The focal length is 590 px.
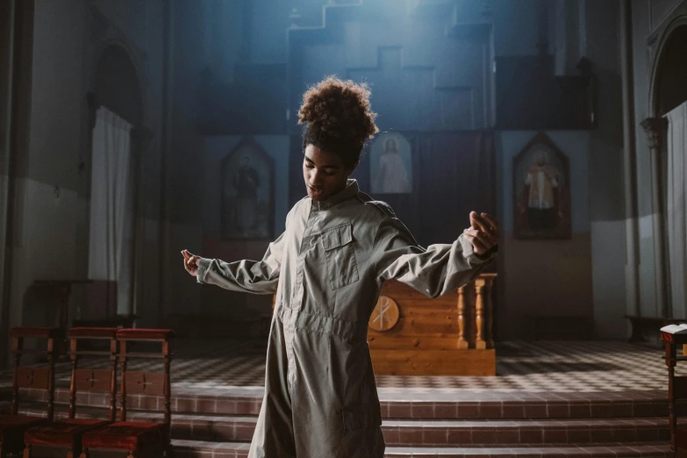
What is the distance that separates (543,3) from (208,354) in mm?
8661

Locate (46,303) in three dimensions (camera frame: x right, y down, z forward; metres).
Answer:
(-3.46, 0.86, 6.87)

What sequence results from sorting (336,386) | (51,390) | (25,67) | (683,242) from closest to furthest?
(336,386) → (51,390) → (25,67) → (683,242)

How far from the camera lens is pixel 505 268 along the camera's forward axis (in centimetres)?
1040

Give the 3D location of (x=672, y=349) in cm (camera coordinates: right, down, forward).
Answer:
(196, 72, 351)

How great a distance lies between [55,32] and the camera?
23.4ft

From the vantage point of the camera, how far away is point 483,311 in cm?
596

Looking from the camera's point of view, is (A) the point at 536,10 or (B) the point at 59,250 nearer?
(B) the point at 59,250

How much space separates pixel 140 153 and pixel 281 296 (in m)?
8.95

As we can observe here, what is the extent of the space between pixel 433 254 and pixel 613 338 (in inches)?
394

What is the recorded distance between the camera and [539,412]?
4.30 meters

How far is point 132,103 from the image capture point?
9836mm

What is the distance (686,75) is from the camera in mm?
9016

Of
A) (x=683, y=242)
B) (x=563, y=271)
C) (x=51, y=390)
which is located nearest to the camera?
(x=51, y=390)

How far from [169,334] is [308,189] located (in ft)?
6.89

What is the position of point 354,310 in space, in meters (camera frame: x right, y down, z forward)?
(0.03, 0.21, 1.54)

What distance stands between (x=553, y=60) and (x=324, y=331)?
10.5 m

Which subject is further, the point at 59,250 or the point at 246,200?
the point at 246,200

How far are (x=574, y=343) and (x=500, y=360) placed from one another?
2.81 metres

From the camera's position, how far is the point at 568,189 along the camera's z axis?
10406mm

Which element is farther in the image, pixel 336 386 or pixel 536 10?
pixel 536 10

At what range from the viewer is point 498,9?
1105 centimetres

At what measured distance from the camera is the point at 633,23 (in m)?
10.0
